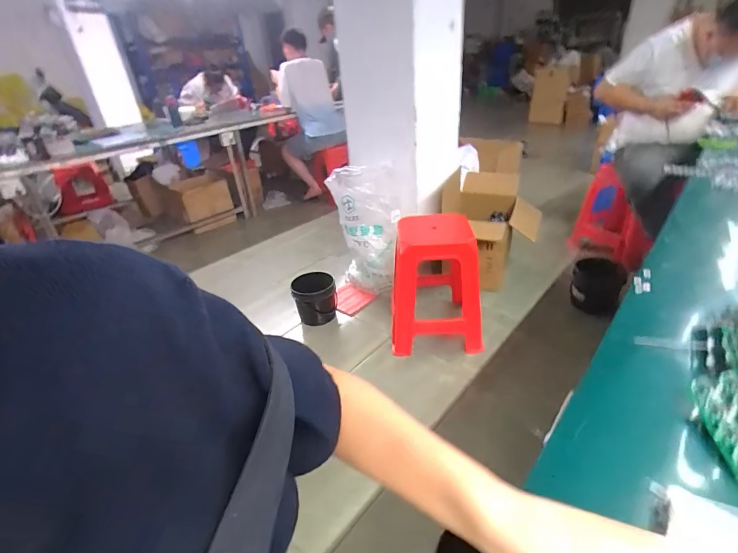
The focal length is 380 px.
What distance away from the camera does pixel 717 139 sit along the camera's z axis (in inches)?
52.89

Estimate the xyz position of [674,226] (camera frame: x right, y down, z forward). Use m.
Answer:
(0.584, -0.095, 0.727)

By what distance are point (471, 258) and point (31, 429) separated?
4.220 ft

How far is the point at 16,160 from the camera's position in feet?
6.52

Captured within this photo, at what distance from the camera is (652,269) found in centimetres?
61.9

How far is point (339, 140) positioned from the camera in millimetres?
2742

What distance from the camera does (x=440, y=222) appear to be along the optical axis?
1.41 m

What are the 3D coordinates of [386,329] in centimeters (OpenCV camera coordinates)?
(7.5, 21.9, 157.9)

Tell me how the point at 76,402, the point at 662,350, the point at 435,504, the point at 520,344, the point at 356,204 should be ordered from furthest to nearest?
the point at 356,204 > the point at 520,344 > the point at 662,350 > the point at 435,504 > the point at 76,402

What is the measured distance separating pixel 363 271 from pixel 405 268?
521mm

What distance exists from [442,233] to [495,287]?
71.2cm

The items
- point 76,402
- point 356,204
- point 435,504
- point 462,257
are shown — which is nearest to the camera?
point 76,402

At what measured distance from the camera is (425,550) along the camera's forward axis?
881 millimetres

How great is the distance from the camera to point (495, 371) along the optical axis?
4.712 feet

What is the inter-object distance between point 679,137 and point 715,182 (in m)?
1.03

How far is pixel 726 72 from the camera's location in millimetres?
1636

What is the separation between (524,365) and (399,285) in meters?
0.55

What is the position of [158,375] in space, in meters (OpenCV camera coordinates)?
(-0.099, 0.046, 0.179)

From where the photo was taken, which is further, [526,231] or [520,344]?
[526,231]

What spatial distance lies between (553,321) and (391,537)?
3.399 ft

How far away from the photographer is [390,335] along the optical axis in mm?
1554

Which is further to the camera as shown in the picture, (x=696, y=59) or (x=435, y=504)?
(x=696, y=59)

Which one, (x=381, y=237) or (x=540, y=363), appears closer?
(x=540, y=363)
